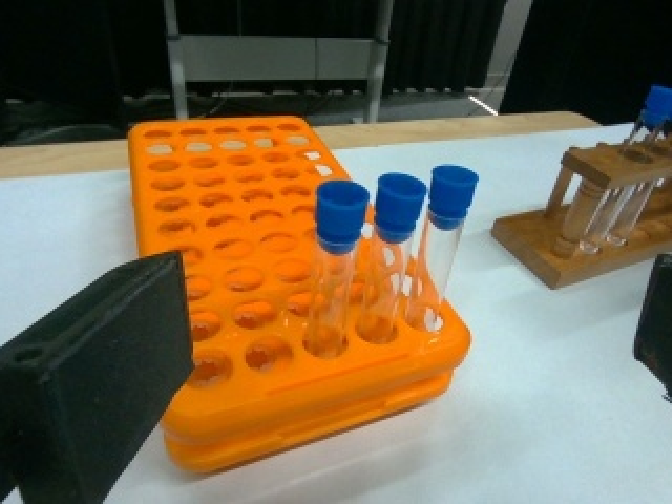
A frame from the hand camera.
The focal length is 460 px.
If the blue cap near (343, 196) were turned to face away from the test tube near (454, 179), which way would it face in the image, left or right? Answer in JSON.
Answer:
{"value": "left"}
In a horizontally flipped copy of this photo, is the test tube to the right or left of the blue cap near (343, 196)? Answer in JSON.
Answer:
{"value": "left"}
